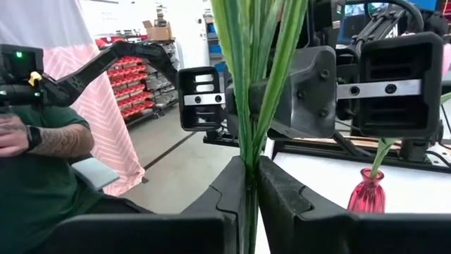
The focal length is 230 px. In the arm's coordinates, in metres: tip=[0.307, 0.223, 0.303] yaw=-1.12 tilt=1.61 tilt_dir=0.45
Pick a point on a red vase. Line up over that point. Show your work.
Red vase: pixel (367, 200)
Where the gripper would land: (251, 166)
Gap right in the picture ~ 0.207 m
Gap up in the picture ~ 0.241 m (as if seen from straight overhead; perspective puts the point's pixel below the landing spot)
Picture right, in the arm's axes = (cos(yaw), sin(yaw)) = (cos(-1.12), sin(-1.12)) = (0.436, -0.900)
Picture up, in the arm's axes = (-sin(yaw), cos(yaw)) = (0.900, 0.436)
Move = gap right * picture right + gap up * picture up = 0.207 * (0.436, -0.900) + 0.241 * (0.900, 0.436) = (0.307, -0.081) m
Target = tip + move = (0.307, 0.223) + (0.307, -0.081) = (0.614, 0.142) m
Length of the move = sqrt(0.307**2 + (-0.081)**2) = 0.318 m
Already lined up (within 0.02 m)? 0.318 >= 0.02, so no
